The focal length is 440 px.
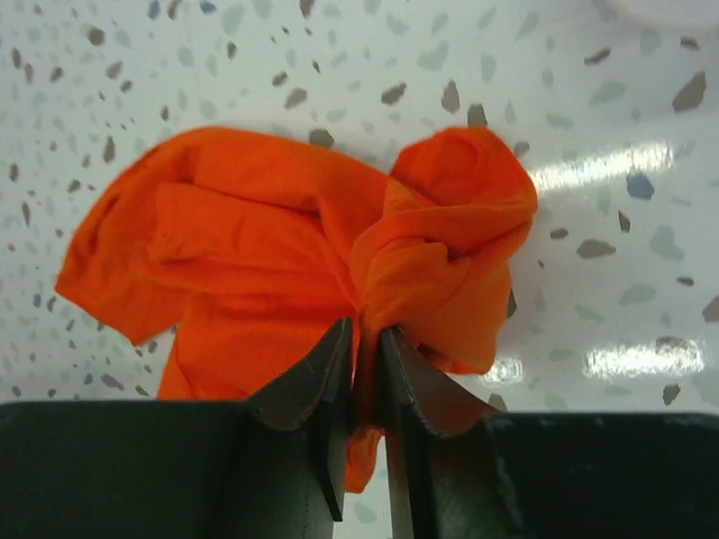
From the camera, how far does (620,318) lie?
26.4cm

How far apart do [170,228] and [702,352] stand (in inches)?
14.31

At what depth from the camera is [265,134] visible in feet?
1.118

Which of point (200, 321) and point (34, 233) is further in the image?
point (34, 233)

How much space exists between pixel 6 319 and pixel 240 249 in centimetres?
35.2

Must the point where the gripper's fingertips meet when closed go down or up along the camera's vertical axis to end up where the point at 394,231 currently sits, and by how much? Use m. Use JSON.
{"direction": "up", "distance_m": 0.035}

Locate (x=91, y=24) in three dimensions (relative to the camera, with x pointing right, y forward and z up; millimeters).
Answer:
(-251, 396, 229)

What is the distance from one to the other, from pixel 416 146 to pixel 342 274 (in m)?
0.097

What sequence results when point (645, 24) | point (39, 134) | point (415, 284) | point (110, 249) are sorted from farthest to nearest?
1. point (39, 134)
2. point (110, 249)
3. point (645, 24)
4. point (415, 284)

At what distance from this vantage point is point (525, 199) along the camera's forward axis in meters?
0.257

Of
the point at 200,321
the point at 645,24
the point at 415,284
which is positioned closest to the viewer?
the point at 415,284

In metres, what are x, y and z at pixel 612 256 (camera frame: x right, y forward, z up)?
(0.146, 0.262, 0.012)

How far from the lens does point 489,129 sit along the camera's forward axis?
0.921 feet

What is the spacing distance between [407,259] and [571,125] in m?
0.175

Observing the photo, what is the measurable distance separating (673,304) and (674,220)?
4.9 centimetres

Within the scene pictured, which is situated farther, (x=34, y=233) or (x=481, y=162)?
(x=34, y=233)

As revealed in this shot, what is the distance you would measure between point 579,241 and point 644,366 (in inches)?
3.29

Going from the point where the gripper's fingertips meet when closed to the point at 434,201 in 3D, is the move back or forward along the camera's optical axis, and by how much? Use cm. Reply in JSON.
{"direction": "forward", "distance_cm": 13.7}

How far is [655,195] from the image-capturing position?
0.252 metres

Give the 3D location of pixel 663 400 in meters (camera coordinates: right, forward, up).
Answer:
(0.175, 0.259, -0.074)

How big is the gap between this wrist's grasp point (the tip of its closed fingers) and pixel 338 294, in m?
0.157

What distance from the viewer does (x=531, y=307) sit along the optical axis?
0.282 meters

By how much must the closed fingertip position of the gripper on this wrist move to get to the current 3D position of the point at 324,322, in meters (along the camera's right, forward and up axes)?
(-0.029, 0.157, -0.014)

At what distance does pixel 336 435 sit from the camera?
0.292 feet

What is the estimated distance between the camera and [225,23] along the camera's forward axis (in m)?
0.345

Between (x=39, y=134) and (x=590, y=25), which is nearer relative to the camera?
(x=590, y=25)

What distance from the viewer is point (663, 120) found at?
0.810 feet
